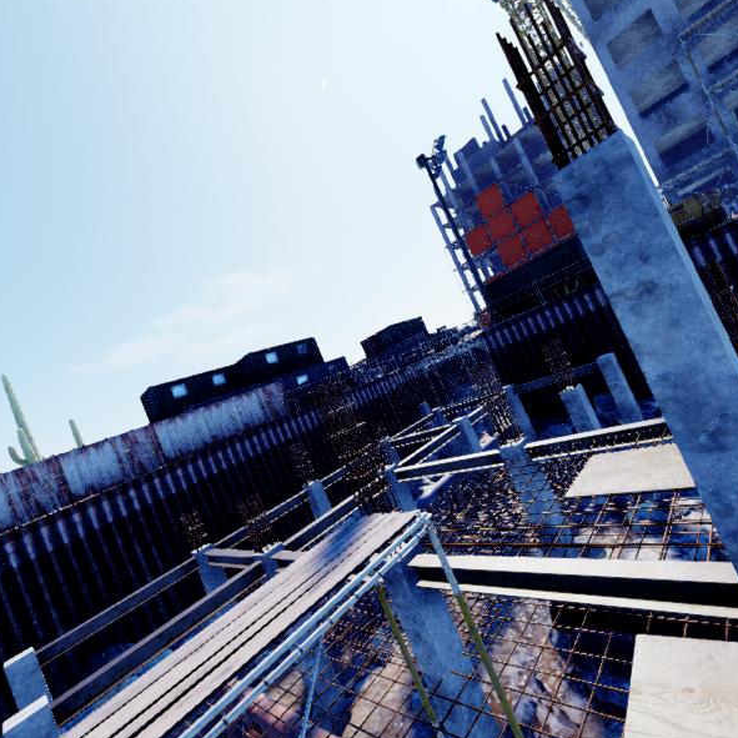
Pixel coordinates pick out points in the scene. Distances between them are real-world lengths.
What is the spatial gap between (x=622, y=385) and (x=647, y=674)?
1661 cm

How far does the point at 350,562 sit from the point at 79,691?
7288 mm

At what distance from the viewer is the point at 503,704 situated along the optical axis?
476 centimetres

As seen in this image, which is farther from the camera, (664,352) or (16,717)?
(16,717)

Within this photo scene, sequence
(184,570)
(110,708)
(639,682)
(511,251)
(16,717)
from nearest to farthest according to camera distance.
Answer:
1. (639,682)
2. (110,708)
3. (16,717)
4. (184,570)
5. (511,251)

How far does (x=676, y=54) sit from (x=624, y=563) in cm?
3643

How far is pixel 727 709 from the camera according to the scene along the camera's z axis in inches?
108

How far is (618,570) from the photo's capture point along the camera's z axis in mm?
4515

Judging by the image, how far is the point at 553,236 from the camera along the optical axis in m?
59.8

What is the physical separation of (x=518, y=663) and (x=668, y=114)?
3503 centimetres

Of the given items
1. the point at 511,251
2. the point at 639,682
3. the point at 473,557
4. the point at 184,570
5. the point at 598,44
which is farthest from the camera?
the point at 511,251

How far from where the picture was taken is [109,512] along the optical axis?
16.4 m

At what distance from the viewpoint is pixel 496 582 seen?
227 inches

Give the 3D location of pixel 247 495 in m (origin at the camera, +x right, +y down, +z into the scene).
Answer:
(-6.06, 6.31, 20.14)

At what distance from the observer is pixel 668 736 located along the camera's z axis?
2.73 m

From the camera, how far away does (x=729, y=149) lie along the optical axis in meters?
23.6

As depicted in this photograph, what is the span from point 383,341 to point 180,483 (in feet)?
103

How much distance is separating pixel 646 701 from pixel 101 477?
21.4 metres

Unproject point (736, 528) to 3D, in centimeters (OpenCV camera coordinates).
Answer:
(320, 139, 348)

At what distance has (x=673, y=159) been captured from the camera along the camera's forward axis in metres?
33.7

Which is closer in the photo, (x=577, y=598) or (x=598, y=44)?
(x=577, y=598)

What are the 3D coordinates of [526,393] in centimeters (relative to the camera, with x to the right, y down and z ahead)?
(899, 142, 2280)

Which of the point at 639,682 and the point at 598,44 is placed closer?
the point at 639,682
